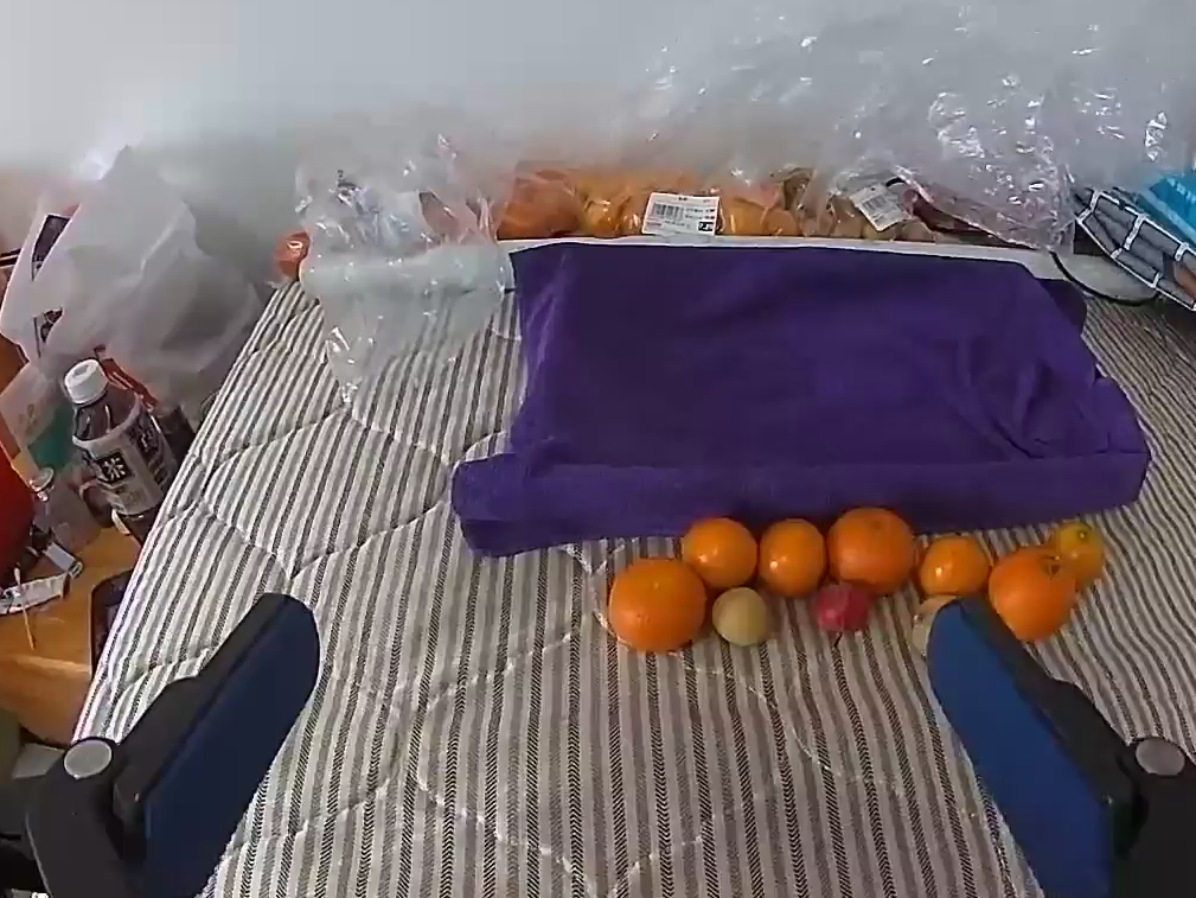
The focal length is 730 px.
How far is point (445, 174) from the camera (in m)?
0.429
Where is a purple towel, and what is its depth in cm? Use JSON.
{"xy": [692, 380], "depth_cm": 42.2}
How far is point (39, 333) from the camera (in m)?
0.449
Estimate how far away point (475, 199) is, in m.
0.466
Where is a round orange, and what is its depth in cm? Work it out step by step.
Position in the image: (791, 567)
Endpoints: (792, 520), (792, 597)
Size in the image = 597 - 520 = 77 px
True size ≈ 3.4 cm
Distance = focal length · true size / size in the image = 730 · 3.4 / 77 = 32.2 cm
